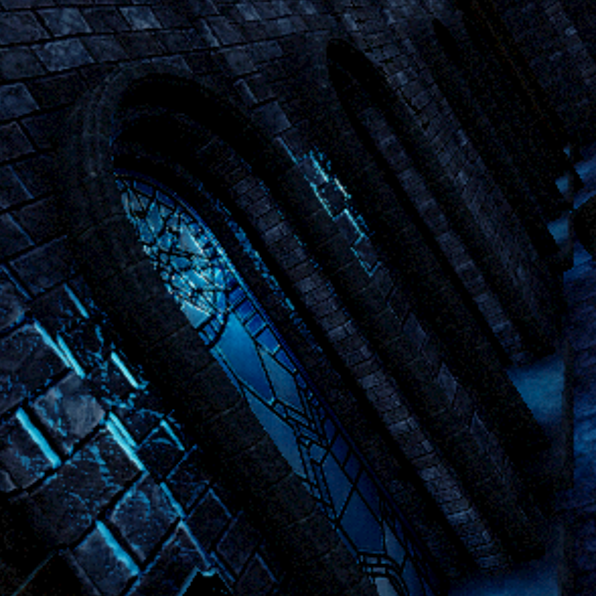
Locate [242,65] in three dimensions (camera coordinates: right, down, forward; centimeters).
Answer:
(-41, -170, 465)

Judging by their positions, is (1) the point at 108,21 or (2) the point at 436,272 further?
(2) the point at 436,272

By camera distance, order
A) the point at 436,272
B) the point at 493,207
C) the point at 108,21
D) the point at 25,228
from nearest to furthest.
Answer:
the point at 25,228 → the point at 108,21 → the point at 436,272 → the point at 493,207

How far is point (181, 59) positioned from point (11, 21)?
127cm

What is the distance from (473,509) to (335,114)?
3164mm

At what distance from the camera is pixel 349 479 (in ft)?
14.5

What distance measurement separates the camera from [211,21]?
15.0 ft

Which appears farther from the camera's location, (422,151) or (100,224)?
(422,151)

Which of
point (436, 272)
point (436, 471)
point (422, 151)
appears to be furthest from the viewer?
point (422, 151)

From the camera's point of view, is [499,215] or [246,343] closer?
[246,343]

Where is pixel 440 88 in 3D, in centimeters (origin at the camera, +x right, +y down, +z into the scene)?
(212, -313, 951)

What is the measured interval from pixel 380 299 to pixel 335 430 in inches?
38.1

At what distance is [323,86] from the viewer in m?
5.26

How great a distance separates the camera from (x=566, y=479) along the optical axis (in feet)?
17.7

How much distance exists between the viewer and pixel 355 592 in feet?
9.72

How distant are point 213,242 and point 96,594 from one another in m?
2.46

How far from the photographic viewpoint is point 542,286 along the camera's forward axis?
921 cm

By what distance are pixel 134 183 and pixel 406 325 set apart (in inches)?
90.2

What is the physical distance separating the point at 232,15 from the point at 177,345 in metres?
3.35

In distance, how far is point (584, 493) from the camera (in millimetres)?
5930

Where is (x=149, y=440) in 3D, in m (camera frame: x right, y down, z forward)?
(-0.62, 0.59, 2.72)

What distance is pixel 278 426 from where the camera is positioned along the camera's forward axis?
4051 millimetres

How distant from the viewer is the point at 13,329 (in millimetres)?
2356
